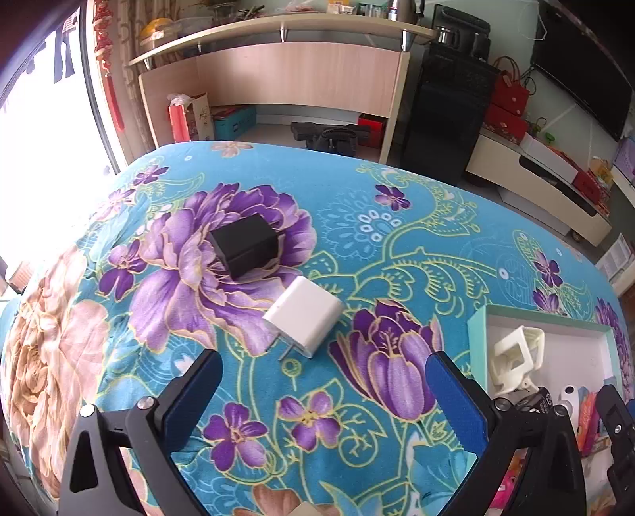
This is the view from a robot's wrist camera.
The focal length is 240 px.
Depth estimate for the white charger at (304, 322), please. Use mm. 155
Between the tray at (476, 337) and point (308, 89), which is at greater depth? point (308, 89)
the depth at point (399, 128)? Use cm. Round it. 106
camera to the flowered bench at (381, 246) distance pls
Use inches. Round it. 9
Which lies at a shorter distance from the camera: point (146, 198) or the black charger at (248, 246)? black charger at (248, 246)
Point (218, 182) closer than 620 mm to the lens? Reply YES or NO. YES.
